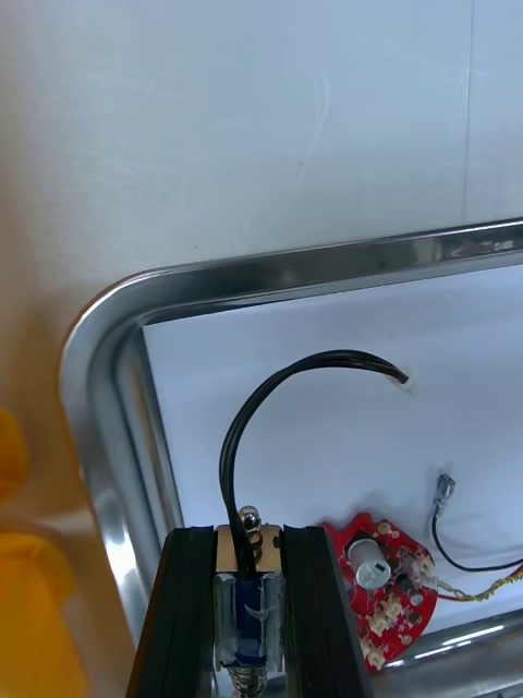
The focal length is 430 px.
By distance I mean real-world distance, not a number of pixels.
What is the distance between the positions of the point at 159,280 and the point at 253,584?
0.085 m

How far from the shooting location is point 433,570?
20.8cm

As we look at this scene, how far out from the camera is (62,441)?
17.3 cm

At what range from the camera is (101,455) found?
0.145 metres

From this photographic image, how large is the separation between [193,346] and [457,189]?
121mm

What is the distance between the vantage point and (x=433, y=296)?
0.180 meters

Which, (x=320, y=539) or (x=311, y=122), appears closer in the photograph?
(x=320, y=539)

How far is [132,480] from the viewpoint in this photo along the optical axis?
0.525ft

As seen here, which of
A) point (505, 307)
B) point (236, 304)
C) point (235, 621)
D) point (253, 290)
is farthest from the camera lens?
point (505, 307)

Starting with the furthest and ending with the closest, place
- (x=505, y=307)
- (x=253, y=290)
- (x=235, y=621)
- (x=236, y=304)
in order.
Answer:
(x=505, y=307) > (x=236, y=304) > (x=253, y=290) > (x=235, y=621)

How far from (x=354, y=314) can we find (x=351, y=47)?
9.6cm

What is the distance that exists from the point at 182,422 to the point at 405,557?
0.127 metres

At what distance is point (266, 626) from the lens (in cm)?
8.9

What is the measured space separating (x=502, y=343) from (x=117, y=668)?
0.247 m

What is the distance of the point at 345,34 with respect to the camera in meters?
0.146

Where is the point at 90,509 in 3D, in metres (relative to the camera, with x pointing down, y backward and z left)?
(0.060, -0.150, 0.056)

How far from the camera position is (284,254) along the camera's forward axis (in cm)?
13.4

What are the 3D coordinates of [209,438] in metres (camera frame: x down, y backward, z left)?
(0.043, -0.182, 0.018)

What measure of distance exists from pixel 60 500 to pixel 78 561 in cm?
3.4

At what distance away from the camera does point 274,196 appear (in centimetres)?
15.8

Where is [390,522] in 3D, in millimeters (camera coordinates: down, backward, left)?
(90, -207, -68)

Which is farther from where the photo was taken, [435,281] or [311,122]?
[435,281]
